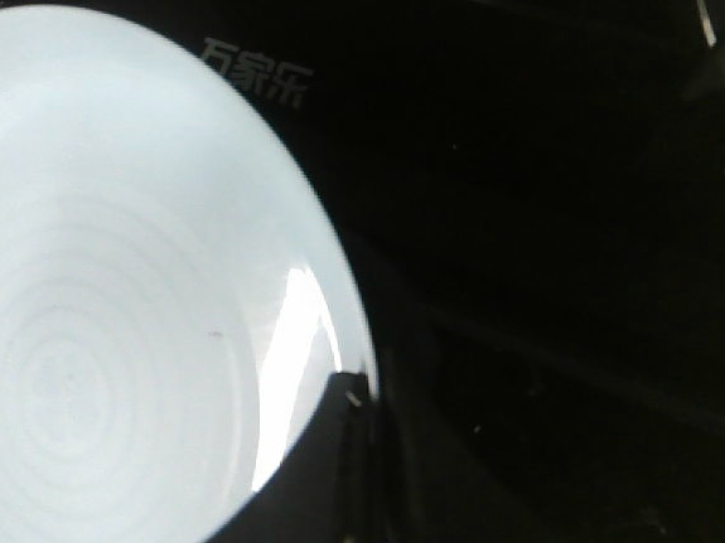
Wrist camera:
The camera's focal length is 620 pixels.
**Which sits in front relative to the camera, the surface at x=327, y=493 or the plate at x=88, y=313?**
The surface at x=327, y=493 is nearer the lens.

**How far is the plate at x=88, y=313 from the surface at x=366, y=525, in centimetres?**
Roughly 9.7 centimetres.

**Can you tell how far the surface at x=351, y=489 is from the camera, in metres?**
0.077 metres or so.

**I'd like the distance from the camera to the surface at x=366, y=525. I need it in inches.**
Maybe 3.0 inches.

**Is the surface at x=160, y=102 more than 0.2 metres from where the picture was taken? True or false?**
false

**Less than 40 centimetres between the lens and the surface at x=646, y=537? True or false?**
true

